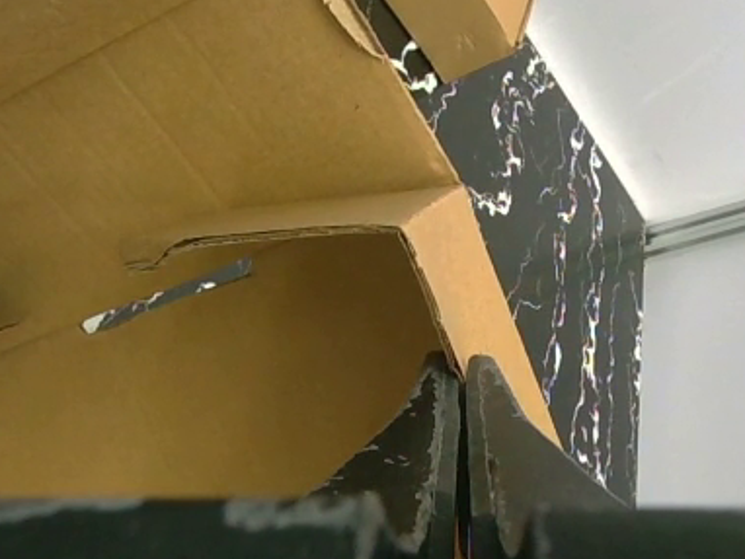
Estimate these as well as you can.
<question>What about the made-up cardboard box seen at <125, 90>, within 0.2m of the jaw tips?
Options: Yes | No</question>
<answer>Yes</answer>
